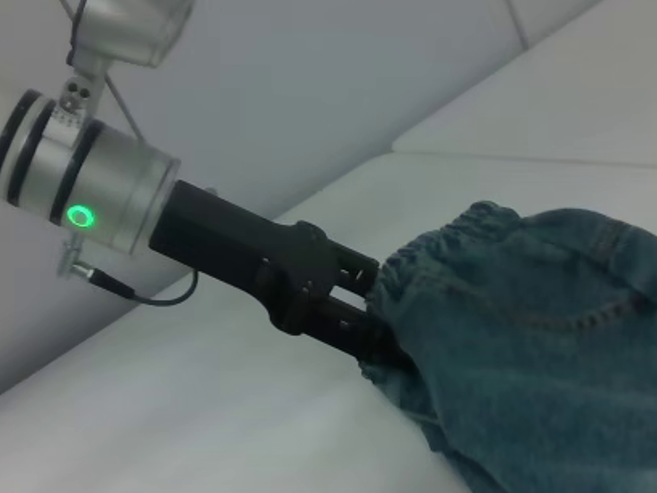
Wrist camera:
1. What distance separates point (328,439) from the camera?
~51.5 cm
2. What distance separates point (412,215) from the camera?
~75.9 cm
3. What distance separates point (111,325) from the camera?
~85.6 cm
